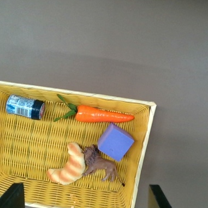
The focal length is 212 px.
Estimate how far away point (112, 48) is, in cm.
51.5
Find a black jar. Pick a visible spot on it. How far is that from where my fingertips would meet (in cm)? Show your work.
Where the fingertips would meet: at (88, 189), depth ~ 16.4 cm
Black jar: at (25, 106), depth ~ 48.4 cm
Ahead = object depth - fingertip depth = 48.4 - 16.4 = 32.0 cm
Right of the fingertips ~ -16.6 cm
Down from the fingertips ~ -7.4 cm
Total distance = sqrt(ahead**2 + right**2 + down**2) = sqrt(32.0**2 + (-16.6)**2 + (-7.4)**2) = 36.8 cm
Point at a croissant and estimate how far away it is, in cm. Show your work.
Location: (68, 165)
Edges: (57, 182), (81, 151)
Apparent span = sqrt((81 - 57)**2 + (182 - 151)**2) = 39 px
True span ~ 10.1 cm
Depth = focal length * true span / apparent span = 212 * 10.1 / 39 = 54.9 cm
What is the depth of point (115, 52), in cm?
51.6
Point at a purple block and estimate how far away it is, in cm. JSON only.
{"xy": [115, 142], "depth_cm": 48.2}
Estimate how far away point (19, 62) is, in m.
0.522
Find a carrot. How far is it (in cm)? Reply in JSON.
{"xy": [104, 114], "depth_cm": 50.8}
